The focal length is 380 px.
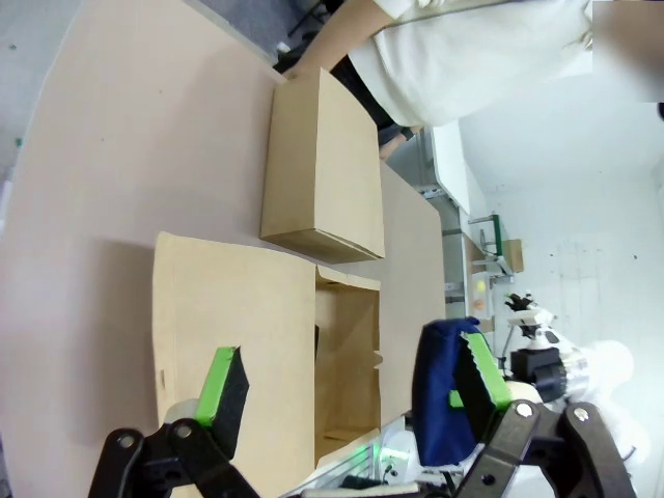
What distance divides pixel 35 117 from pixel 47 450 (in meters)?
0.285

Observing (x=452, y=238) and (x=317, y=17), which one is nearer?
(x=317, y=17)

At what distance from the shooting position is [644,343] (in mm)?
2395

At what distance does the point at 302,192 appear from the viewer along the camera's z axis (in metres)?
0.449

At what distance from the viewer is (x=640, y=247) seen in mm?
2567

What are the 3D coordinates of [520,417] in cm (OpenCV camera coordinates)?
(5.2, 4.5, 8.7)

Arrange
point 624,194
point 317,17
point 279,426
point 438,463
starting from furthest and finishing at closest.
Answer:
1. point 624,194
2. point 317,17
3. point 438,463
4. point 279,426

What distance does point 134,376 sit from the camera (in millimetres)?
310

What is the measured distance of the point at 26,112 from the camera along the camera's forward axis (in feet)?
2.849

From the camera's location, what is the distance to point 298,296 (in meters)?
0.397

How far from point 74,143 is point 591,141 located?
10.860 ft

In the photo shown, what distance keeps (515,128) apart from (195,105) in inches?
107.88

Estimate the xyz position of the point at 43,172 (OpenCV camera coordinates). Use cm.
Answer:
(-24.6, -7.0, 24.8)

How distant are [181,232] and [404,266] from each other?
0.624 metres

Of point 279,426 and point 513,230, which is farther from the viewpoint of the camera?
point 513,230

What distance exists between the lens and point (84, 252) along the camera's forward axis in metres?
0.282

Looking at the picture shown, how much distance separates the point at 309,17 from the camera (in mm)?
2049

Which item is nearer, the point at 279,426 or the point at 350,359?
the point at 279,426

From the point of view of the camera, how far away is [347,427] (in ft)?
1.829

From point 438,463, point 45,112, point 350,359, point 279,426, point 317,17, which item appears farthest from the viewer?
point 317,17

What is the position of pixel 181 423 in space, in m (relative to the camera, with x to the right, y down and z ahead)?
(-0.042, 0.047, 0.092)

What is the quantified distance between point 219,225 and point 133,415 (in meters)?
0.231

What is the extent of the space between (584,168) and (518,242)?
3.893ft
